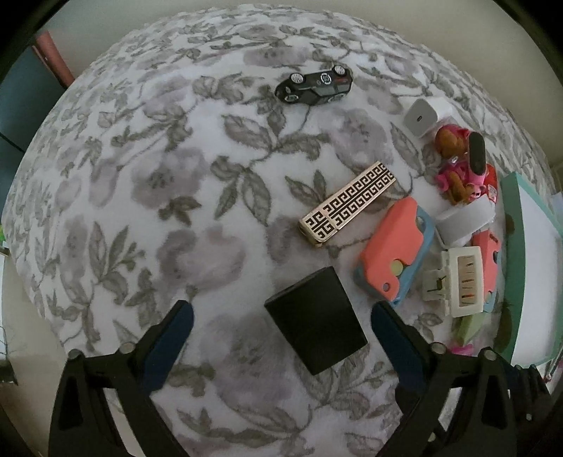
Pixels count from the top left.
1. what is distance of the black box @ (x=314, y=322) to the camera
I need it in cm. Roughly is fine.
About 11 centimetres.
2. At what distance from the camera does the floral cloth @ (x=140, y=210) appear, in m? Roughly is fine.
I'd estimate 0.15 metres.
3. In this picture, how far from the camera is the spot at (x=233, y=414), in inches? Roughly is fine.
The depth is 5 inches.
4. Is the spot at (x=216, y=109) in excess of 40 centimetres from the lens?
no
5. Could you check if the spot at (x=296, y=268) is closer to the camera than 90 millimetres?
no
